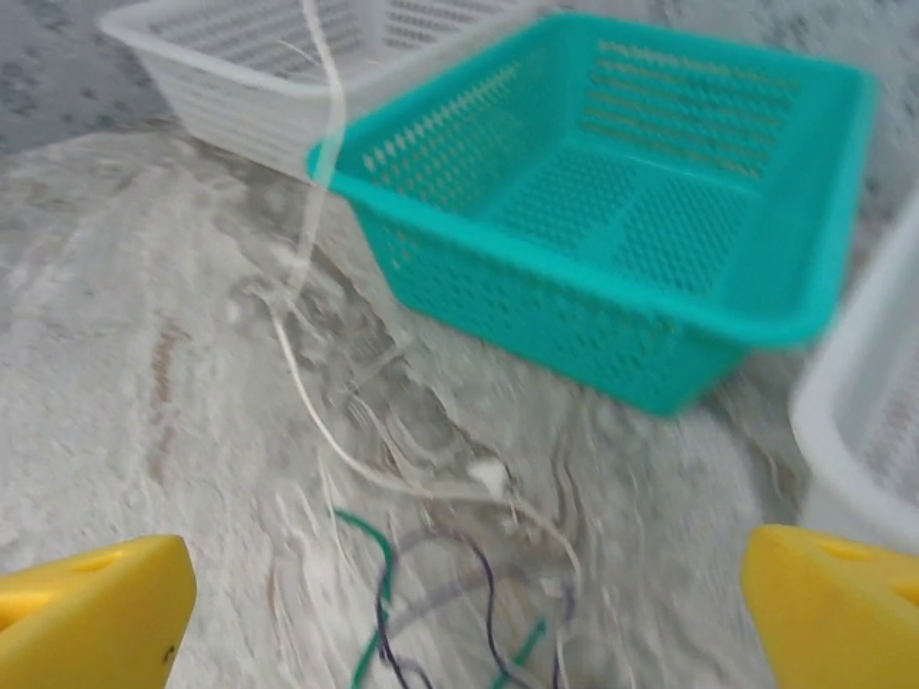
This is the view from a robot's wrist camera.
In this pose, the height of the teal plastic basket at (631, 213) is 106 mm.
